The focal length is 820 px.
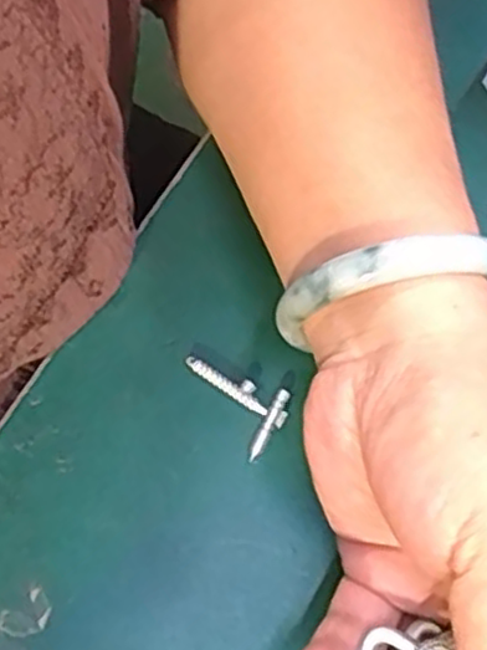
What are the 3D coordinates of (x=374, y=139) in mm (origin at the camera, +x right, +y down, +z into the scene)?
(37, -52, 226)

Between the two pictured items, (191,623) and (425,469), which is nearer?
(425,469)

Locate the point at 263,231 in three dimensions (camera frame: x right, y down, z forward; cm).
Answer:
(0.6, -3.0, 25.7)

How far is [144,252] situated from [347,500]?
0.116 metres

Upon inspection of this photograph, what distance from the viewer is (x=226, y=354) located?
27.7 cm

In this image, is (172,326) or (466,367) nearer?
(466,367)

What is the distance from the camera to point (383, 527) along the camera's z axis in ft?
0.720

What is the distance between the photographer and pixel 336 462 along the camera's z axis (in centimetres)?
21.7

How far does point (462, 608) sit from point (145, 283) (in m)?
0.152

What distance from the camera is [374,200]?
218mm

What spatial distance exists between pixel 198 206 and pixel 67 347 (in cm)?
6.8

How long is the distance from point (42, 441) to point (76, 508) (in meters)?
0.024

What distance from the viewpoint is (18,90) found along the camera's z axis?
0.190 meters

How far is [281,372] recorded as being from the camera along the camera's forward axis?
27.4cm

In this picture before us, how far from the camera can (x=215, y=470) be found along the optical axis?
0.263m

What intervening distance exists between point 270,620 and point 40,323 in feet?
0.370

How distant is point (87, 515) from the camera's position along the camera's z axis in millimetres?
257

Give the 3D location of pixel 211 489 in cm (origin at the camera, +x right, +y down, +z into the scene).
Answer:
(-1.0, 5.1, 26.1)

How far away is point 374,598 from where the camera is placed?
8.81 inches

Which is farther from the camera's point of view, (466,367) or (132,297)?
(132,297)

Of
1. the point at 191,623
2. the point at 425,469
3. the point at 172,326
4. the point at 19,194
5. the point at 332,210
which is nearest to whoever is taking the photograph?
the point at 425,469

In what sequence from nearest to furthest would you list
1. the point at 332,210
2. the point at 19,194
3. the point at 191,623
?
the point at 19,194 < the point at 332,210 < the point at 191,623

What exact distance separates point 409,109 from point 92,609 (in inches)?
6.90
